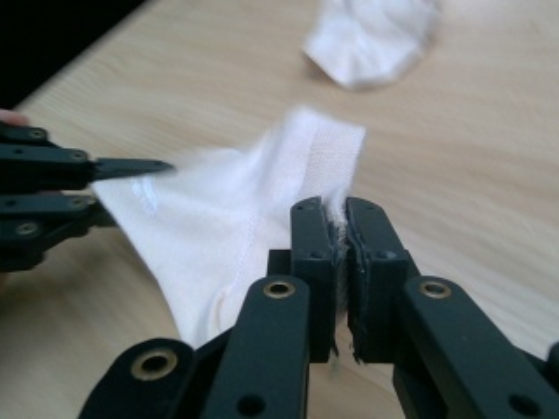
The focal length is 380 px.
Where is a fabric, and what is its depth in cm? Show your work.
Location: (367, 39)
Opposite edges: (304, 44), (423, 44)
Apparent size = 423 − 304 = 119 px
Real size ≈ 7.5 cm
Depth = focal length × real size / apparent size = 380 × 7.5 / 119 = 23.9 cm
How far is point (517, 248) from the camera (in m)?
0.146
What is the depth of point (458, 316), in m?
0.064
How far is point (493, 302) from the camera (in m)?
0.138
